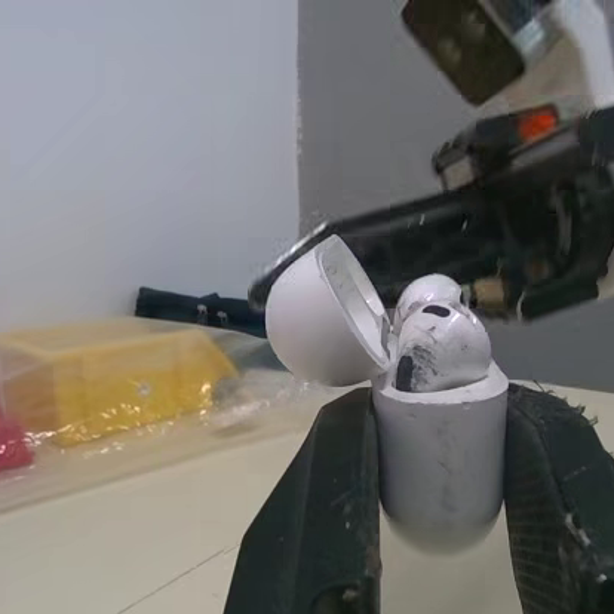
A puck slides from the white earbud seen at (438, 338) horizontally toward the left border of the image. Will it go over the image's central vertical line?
yes
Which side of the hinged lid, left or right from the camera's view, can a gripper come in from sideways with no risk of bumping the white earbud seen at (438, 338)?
left
